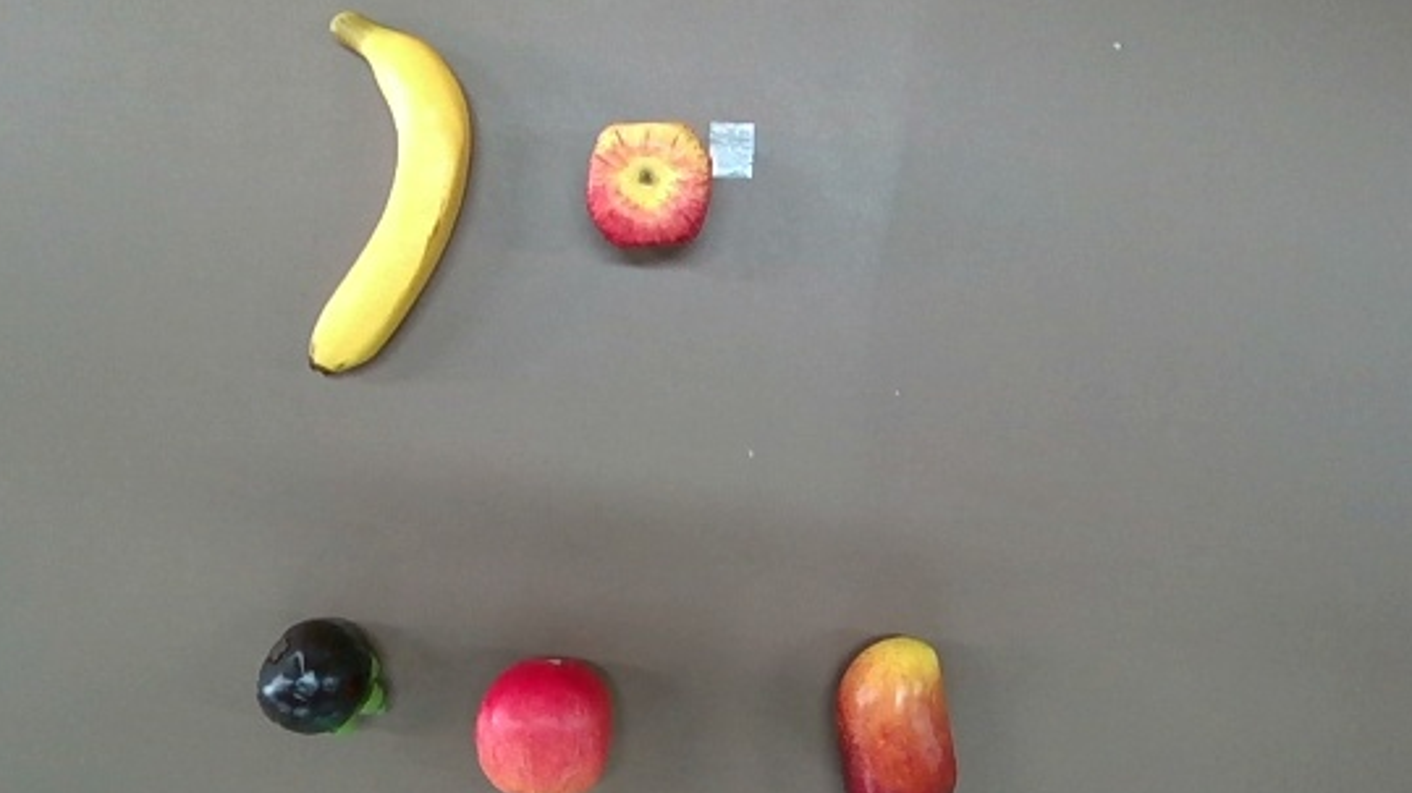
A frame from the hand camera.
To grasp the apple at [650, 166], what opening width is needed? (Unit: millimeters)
Just about 61mm.
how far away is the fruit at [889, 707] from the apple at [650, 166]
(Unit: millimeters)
About 314mm apart.
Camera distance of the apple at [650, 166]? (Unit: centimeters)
Roughly 49.9cm from the viewpoint.
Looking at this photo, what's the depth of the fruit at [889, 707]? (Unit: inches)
I'd say 21.8in.
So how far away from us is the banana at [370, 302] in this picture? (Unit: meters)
0.540m from the camera.
